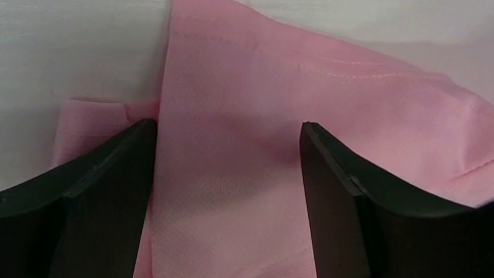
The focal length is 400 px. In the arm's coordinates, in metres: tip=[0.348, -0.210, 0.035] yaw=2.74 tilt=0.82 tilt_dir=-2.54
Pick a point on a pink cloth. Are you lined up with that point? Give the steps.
Pink cloth: pixel (226, 251)
Spot straight below the gripper: (218, 124)
Offset right in the image: about 0.001 m
Offset up in the image: about -0.054 m
Image right, in the arm's axes = (cos(yaw), sin(yaw)) = (cos(2.74), sin(2.74)) = (-0.920, 0.391)
Image up, in the arm's axes = (-sin(yaw), cos(yaw)) = (-0.391, -0.920)
Move = offset right * image right + offset up * image up = 0.001 * (-0.920, 0.391) + (-0.054) * (-0.391, -0.920) = (0.020, 0.050) m
New position = tip + move = (0.348, -0.210) + (0.020, 0.050) = (0.368, -0.160) m
Distance to move = sqrt(0.020^2 + 0.050^2) = 0.054 m
Lined up (within 0.02 m)? 0.054 >= 0.02, so no
